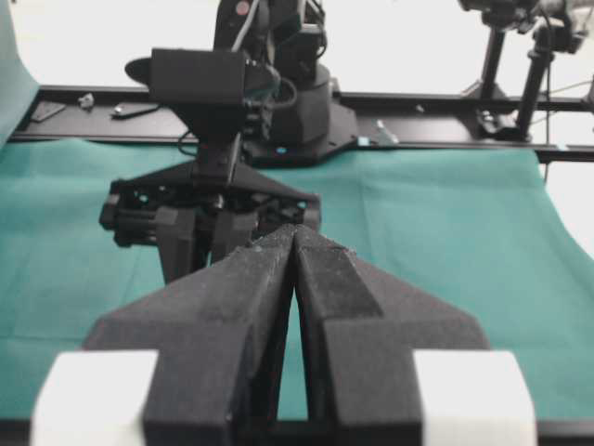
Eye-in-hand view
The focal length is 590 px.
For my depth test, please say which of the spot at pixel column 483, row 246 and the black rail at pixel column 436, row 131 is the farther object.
The black rail at pixel column 436, row 131

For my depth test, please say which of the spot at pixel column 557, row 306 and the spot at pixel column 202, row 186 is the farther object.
The spot at pixel column 557, row 306

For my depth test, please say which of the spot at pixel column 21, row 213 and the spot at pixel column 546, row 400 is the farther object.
The spot at pixel column 21, row 213

